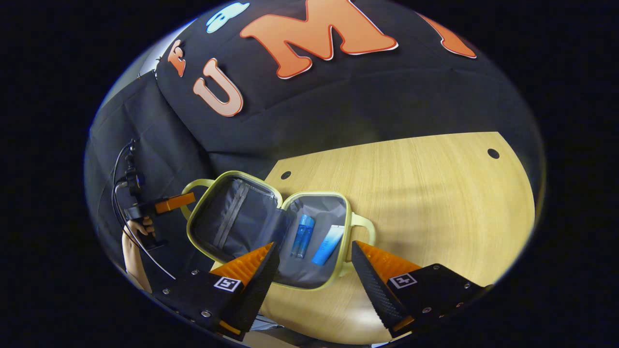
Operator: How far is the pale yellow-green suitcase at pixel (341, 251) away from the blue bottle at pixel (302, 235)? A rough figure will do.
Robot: 5 inches
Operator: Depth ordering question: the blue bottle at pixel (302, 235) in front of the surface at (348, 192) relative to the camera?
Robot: yes
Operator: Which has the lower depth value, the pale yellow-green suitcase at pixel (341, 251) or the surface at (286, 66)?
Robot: the pale yellow-green suitcase at pixel (341, 251)
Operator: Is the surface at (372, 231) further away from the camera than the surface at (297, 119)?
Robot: no
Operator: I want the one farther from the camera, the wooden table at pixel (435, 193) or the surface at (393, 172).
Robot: the surface at (393, 172)
